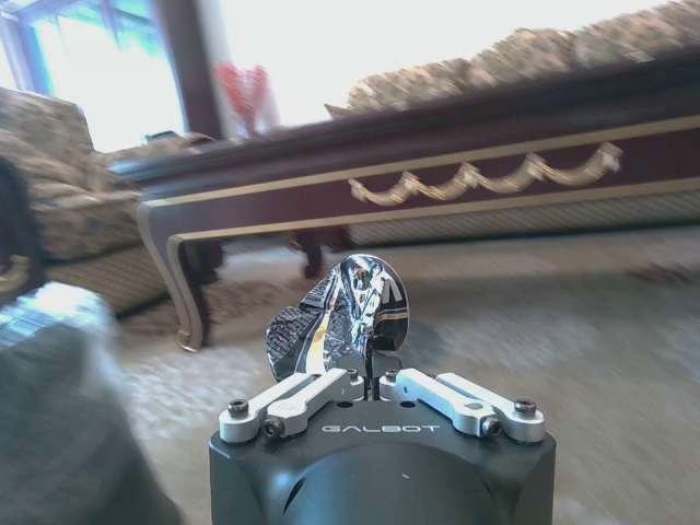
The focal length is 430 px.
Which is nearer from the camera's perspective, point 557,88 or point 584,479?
point 584,479

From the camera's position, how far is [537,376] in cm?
76.5

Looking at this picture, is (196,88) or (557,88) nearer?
(557,88)

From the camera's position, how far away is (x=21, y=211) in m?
1.206

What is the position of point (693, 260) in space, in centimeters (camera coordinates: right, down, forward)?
(102.2, -1.4, 124.2)

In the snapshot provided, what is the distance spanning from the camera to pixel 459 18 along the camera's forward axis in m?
2.531

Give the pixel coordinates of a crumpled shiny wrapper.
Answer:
[345,311]

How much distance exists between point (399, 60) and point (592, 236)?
1687 millimetres

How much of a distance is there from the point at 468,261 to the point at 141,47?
281.9 centimetres

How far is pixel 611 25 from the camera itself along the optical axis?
203.3 centimetres

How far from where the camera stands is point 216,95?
3.285 meters

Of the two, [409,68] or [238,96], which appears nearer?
[409,68]

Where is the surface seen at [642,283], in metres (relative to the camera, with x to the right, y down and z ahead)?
(0.791, 0.048, 1.128)

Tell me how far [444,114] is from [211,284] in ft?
4.723

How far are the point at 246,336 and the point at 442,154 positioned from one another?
744mm

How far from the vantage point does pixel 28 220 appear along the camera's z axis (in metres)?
1.228

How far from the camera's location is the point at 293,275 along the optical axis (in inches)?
73.42

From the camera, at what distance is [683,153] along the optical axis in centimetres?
64.0
